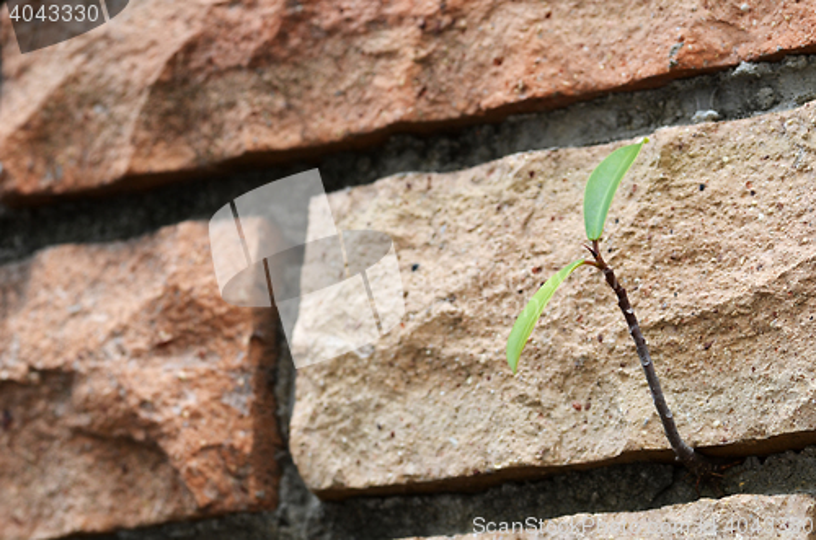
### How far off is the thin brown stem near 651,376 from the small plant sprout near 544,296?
2.7 cm

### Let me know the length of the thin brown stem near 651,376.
5.4 cm

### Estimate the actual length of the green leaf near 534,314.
2.4 cm

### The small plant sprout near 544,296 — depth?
21.7 cm

